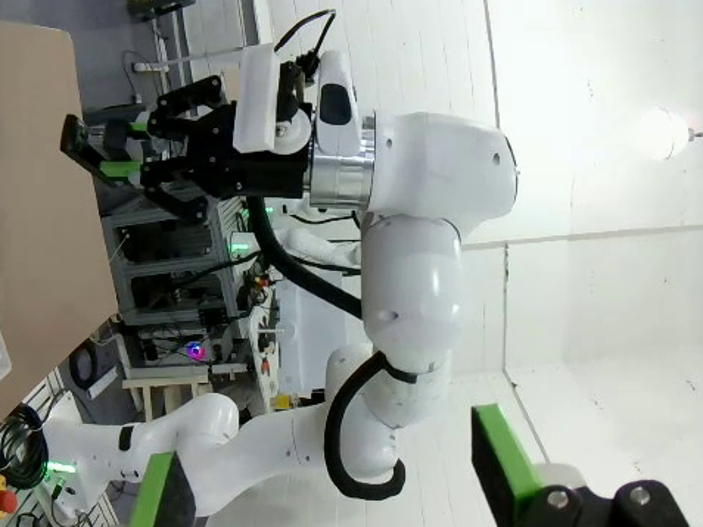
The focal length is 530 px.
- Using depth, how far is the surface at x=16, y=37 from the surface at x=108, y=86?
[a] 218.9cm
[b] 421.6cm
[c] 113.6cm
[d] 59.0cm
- [a]
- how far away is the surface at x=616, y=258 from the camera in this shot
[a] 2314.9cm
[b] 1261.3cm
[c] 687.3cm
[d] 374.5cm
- [d]
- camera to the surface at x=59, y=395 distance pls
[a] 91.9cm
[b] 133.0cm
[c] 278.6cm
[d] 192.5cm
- [a]
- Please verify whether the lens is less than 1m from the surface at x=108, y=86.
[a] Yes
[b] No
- [b]
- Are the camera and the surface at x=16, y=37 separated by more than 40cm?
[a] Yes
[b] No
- [a]
